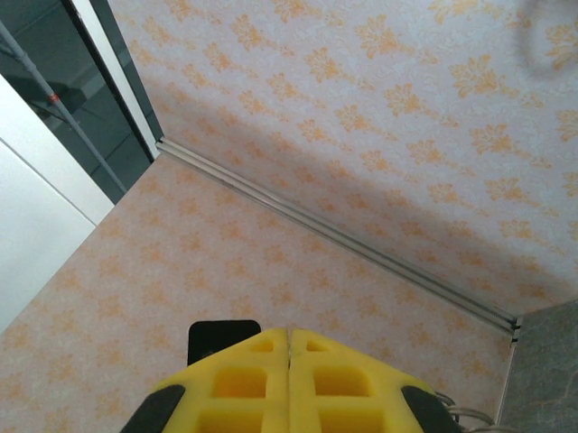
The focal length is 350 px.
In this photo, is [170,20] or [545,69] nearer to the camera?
[545,69]

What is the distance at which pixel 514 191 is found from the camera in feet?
1.635

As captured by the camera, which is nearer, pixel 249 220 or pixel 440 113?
pixel 440 113

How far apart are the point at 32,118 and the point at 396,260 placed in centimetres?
194.8

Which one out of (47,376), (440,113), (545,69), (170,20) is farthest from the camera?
(47,376)

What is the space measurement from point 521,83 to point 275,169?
1.618 ft

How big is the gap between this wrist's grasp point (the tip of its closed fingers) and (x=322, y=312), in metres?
0.716

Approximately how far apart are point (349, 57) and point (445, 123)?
0.154 metres

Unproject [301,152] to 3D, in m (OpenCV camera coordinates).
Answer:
(0.016, -0.119, 0.681)

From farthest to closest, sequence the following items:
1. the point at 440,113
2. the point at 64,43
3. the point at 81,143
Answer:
the point at 81,143 > the point at 64,43 > the point at 440,113

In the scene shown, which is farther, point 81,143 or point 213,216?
point 81,143

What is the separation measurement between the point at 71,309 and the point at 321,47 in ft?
2.384

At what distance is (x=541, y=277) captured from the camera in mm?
619

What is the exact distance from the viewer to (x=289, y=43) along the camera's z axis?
1.602 feet

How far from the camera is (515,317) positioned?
76.3 centimetres

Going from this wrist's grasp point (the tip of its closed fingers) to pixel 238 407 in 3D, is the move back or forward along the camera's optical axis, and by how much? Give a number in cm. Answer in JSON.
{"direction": "back", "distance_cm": 3.5}

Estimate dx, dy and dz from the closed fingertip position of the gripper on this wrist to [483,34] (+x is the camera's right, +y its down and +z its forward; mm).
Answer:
(195, -218, 263)

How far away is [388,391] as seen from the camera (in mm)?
62

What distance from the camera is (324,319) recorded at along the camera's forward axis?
2.545 feet

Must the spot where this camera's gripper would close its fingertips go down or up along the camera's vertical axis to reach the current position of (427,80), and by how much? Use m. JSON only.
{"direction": "up", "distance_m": 0.198}

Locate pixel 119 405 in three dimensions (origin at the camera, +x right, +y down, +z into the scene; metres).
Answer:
(-0.337, 0.374, 0.680)

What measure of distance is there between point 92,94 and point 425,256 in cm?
249.7

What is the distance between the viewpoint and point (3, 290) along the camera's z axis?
6.726ft

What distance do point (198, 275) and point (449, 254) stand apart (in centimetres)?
54.2

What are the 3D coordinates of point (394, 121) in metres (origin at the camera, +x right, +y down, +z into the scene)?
(0.146, -0.133, 0.507)

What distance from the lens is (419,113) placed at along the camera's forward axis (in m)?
0.474

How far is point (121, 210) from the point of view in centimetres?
86.0
